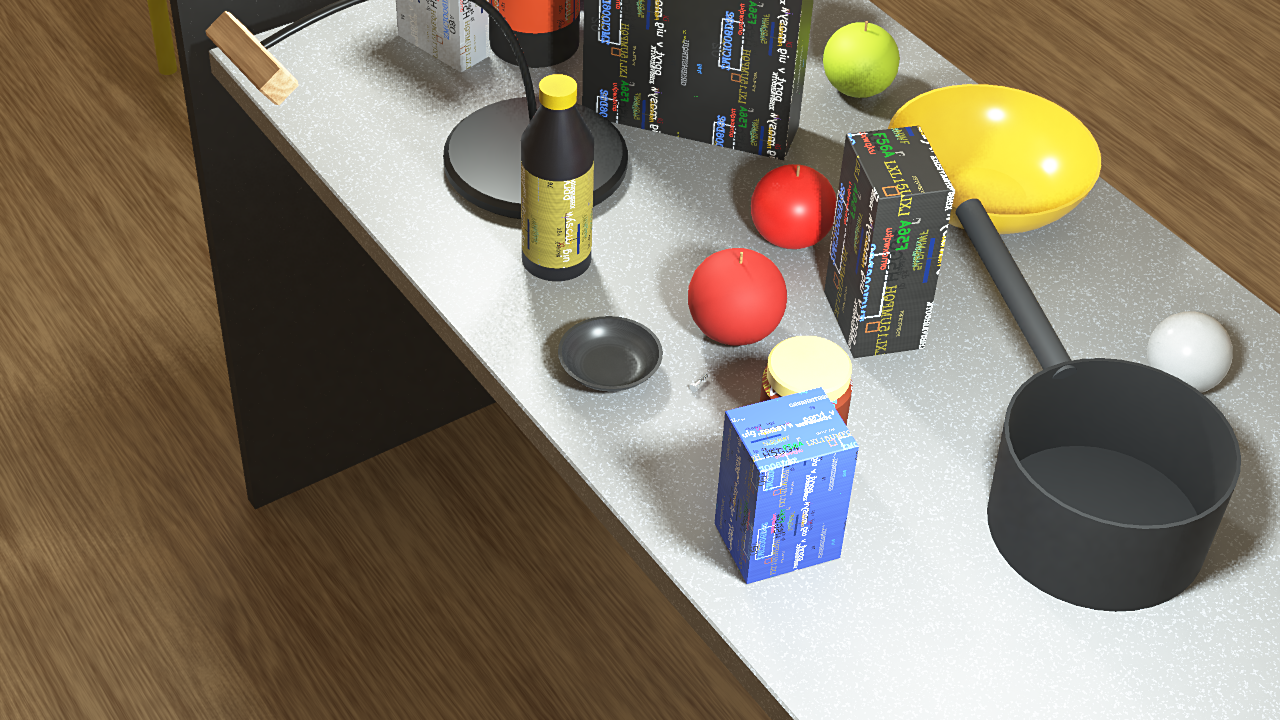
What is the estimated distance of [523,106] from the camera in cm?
179.3

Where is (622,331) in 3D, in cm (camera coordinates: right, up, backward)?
(-1.4, 2.3, -159.1)

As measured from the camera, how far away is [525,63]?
1.670 m

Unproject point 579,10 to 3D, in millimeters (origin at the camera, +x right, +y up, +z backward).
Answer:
(-58, 336, -1866)

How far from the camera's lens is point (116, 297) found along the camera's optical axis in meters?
2.637

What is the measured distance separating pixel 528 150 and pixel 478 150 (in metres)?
0.186

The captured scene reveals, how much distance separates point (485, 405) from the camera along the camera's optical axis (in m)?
2.512

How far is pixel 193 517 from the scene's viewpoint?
2.362 meters

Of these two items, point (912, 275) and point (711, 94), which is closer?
point (912, 275)

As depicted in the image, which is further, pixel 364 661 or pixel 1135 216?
pixel 364 661

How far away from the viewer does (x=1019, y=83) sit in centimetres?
306.7

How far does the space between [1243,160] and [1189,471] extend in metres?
1.595

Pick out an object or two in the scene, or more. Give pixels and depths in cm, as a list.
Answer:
- box (784,484): 135.4 cm

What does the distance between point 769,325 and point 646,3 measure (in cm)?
33.4

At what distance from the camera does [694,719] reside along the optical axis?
2.176 metres

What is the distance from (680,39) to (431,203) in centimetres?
26.4

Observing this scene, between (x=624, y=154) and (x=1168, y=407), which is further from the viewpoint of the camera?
(x=624, y=154)

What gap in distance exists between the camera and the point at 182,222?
108.40 inches
